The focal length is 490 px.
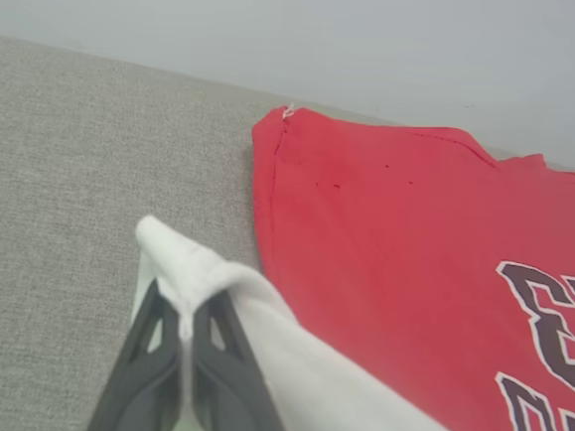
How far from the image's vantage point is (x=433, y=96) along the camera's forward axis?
64.4 centimetres

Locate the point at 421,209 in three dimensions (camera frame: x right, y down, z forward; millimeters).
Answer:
(78, -3, 308)

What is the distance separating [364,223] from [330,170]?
1.73 inches

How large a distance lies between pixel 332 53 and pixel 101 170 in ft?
1.334

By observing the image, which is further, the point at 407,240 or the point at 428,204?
the point at 428,204

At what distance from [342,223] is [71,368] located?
15.7 centimetres

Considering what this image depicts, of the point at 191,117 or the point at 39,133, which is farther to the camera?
the point at 191,117

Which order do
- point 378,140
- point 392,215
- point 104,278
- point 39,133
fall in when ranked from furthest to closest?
point 378,140
point 392,215
point 39,133
point 104,278

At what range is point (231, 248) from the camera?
0.225 metres

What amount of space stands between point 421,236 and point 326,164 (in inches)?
2.68

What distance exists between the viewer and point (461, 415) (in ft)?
0.649

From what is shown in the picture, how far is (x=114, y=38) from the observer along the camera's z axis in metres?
0.525

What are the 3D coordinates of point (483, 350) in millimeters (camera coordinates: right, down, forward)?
(88, 61, 233)

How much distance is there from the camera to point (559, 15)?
0.610m

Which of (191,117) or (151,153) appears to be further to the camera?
(191,117)

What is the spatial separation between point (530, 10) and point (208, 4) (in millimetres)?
359

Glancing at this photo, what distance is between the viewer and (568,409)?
223 mm

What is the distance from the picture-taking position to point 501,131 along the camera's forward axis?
0.691m

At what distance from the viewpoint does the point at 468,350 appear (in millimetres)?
229

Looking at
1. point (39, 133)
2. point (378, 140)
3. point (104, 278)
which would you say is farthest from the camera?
point (378, 140)

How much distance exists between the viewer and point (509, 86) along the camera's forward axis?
2.145 ft

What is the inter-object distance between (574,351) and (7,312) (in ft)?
0.854

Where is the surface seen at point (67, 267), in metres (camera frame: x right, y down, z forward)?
(-0.088, 0.021, 0.184)
